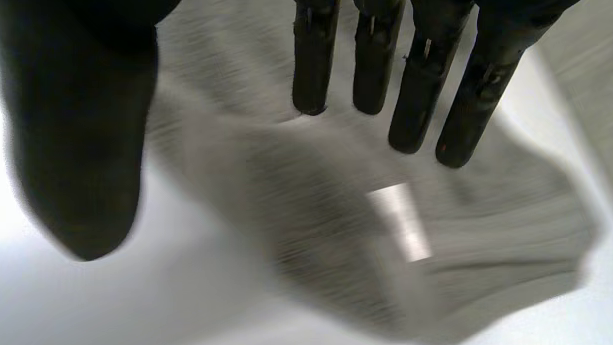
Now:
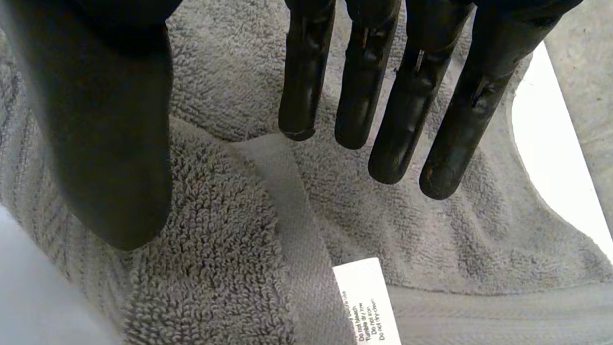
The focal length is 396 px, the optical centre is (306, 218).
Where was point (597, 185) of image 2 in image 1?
[568, 112]
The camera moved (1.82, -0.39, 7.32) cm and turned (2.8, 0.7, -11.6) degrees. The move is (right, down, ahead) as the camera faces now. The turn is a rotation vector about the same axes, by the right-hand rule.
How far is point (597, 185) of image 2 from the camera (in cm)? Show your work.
Same point in image 1: (568, 112)
Lens distortion: small
With the camera's turn undone = (568, 112) rotated by (-2.8, -0.7, 11.6) degrees = (573, 186)
Disparity in x = 573 - 597 = -24 px
Pixels from centre = 573 - 306 = 267 px
Depth = (focal length * move right - pixels from centre * move ahead) / disparity = (396 * 1.82 - 267 * 7.32) / (-24) = (720.72 - 1954.44) / (-24) = -1233.72 / (-24) = 51.4 cm
